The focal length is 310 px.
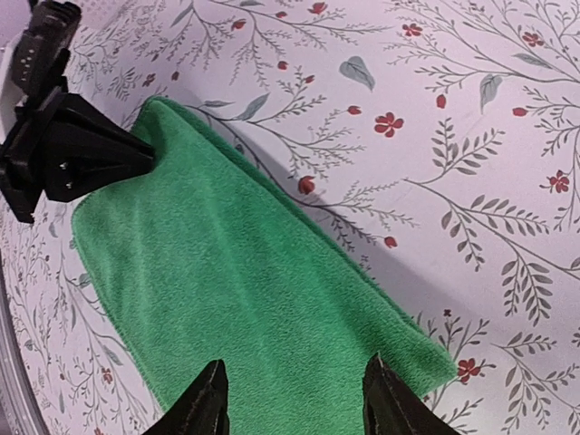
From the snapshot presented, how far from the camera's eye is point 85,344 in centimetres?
22.2

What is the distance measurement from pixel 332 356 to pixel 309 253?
0.171ft

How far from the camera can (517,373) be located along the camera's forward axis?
114 mm

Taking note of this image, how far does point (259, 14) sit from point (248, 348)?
26.0cm

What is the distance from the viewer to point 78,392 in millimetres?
216

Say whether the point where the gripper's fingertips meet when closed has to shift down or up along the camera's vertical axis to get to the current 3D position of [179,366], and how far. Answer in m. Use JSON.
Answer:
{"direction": "down", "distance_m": 0.040}

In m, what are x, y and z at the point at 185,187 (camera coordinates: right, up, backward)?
(-0.069, 0.018, -0.192)

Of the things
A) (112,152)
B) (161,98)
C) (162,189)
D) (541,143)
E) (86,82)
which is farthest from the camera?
(86,82)

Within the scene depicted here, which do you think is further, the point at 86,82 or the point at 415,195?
the point at 86,82

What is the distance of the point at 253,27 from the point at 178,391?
281mm

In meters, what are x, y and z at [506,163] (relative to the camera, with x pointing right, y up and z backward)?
(0.118, 0.028, -0.140)

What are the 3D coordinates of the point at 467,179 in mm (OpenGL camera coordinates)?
(94, 19, -147)

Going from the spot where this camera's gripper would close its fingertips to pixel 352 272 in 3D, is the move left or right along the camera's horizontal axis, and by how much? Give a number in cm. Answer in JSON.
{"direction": "right", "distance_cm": 2.8}

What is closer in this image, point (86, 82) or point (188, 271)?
point (188, 271)

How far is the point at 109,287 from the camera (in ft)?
0.652

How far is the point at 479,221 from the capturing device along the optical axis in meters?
0.140

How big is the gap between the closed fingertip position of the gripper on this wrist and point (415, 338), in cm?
6.0

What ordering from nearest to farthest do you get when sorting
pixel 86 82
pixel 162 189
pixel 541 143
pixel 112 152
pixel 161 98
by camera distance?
pixel 541 143, pixel 112 152, pixel 162 189, pixel 161 98, pixel 86 82

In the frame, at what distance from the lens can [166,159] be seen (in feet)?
0.672

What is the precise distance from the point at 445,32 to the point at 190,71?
0.209m

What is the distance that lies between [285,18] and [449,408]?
292 millimetres

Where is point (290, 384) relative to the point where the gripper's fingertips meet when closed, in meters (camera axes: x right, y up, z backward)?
(-0.002, -0.033, -0.046)

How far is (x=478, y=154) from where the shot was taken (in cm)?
14.7

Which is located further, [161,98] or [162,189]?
[161,98]

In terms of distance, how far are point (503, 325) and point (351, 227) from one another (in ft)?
0.322

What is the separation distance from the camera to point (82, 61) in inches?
14.19

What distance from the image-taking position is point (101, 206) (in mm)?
222
